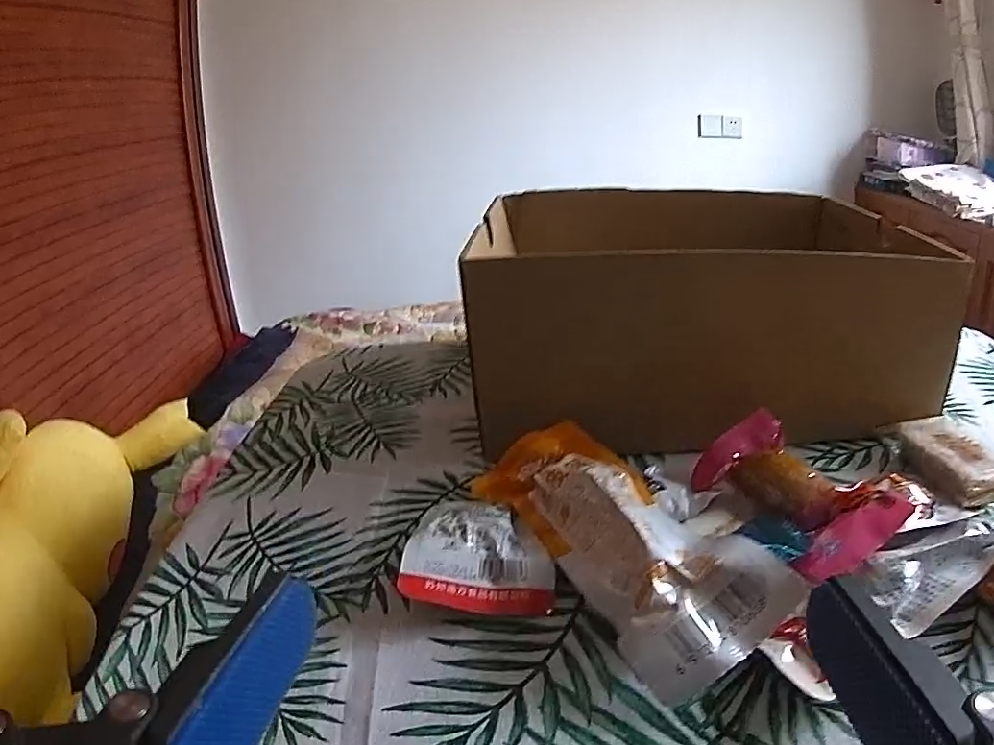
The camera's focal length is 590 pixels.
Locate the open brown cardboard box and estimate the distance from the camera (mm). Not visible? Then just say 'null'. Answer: [713, 339], 307 millimeters
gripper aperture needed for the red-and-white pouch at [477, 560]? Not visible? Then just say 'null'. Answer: The real width of the red-and-white pouch at [477, 560] is roughly 66 millimeters.
